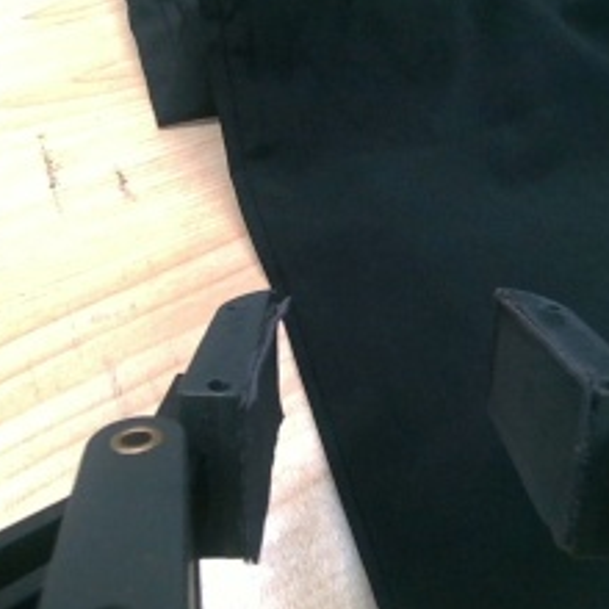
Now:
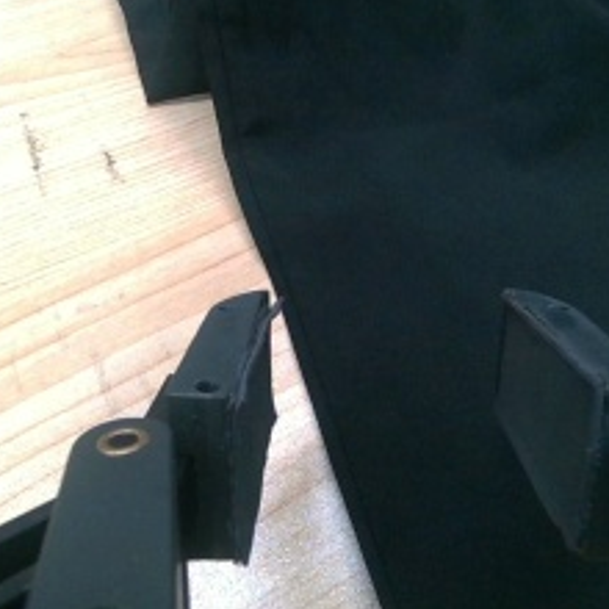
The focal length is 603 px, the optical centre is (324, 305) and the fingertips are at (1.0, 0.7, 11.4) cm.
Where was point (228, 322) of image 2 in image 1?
[237, 322]
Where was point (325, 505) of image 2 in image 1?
[322, 502]
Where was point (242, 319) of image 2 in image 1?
[250, 319]
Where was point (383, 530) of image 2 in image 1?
[377, 525]
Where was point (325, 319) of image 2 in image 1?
[324, 330]
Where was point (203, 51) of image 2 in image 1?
[211, 77]
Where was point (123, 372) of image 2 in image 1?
[134, 378]
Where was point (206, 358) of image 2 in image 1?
[216, 358]
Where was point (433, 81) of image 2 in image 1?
[427, 107]
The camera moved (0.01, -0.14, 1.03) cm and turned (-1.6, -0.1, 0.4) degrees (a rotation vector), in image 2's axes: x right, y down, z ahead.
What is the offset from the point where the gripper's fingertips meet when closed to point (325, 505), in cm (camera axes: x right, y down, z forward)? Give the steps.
Match in image 1: (322, 502)
Lens distortion: small
Without the rotation = (322, 502) rotated by (1.6, 0.1, -0.4) degrees = (324, 484)
Parallax in y = 484 − 505 = -21 px
Pixels from centre = 484 − 305 = 179 px
Depth = (focal length × move down − pixels from centre × move ahead) / parallax = (603 × (-0.14) − 179 × 1.03) / (-21) = (-84.42 − 184.37) / (-21) = -268.79 / (-21) = 12.8 cm
Right of the camera = (x − centre x) × depth / focal length = (325 − 324) × 12.8 / 603 = 0.0 cm
Down from the camera = (y − centre y) × depth / focal length = (505 − 305) × 12.8 / 603 = 4.2 cm
Offset = (right, down, depth) − fingertips = (0.0, 4.2, 12.8) − (1.0, 0.7, 11.4) = (-1.0, 3.5, 1.4) cm
Would closing now pinch that exact spot? no
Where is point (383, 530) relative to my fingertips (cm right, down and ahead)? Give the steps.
Match in image 1: (377, 525)
Lens distortion: small
Without the rotation = (377, 525) rotated by (1.6, 0.1, -0.4) degrees = (379, 506)
Parallax in y = 506 − 530 = -24 px
Pixels from centre = 506 − 305 = 201 px
Depth = (focal length × move down − pixels from centre × move ahead) / parallax = (603 × (-0.14) − 201 × 1.03) / (-24) = (-84.42 − 207.03) / (-24) = -291.45 / (-24) = 12.1 cm
Right of the camera = (x − centre x) × depth / focal length = (383 − 324) × 12.1 / 603 = 1.2 cm
Down from the camera = (y − centre y) × depth / focal length = (530 − 305) × 12.1 / 603 = 4.5 cm
Offset = (right, down, depth) − fingertips = (1.2, 4.5, 12.1) − (1.0, 0.7, 11.4) = (0.2, 3.8, 0.7) cm
Would closing now pinch that exact spot? no
